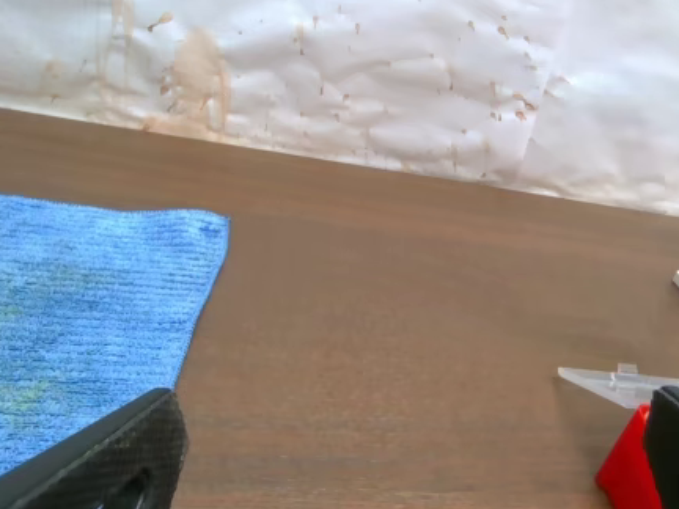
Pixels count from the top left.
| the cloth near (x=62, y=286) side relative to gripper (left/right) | left |
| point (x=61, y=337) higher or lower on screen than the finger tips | higher |
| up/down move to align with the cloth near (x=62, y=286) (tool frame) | 4.2 in down |
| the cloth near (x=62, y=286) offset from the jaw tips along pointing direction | 7.7 in |
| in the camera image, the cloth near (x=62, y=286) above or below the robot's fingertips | above |
